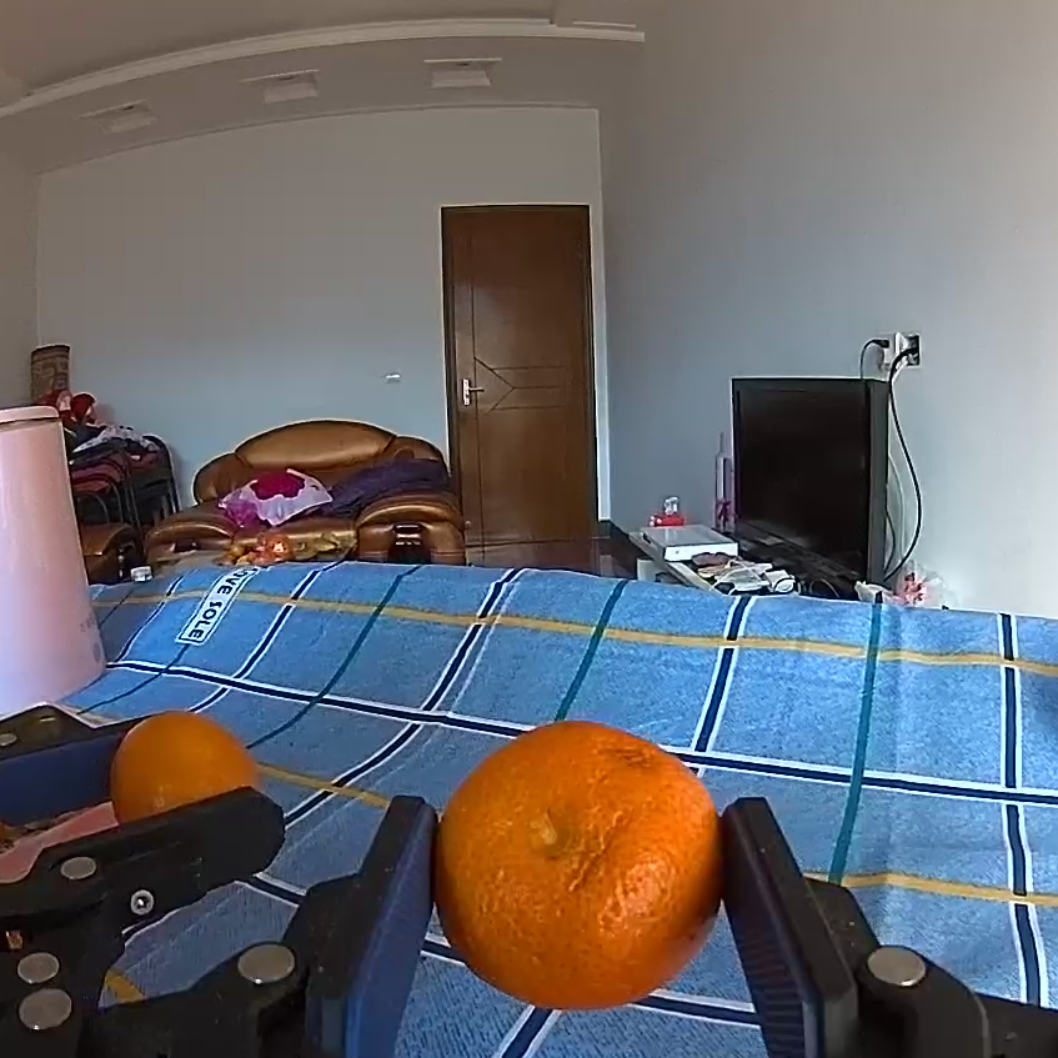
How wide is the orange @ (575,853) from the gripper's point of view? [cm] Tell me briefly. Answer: Approximately 4.3 cm.
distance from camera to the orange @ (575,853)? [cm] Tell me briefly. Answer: 10.4 cm.
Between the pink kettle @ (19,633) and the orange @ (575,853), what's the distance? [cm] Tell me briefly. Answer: Best guess: 52.7 cm.
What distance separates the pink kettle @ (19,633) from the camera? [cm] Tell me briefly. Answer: Looks like 44.8 cm.
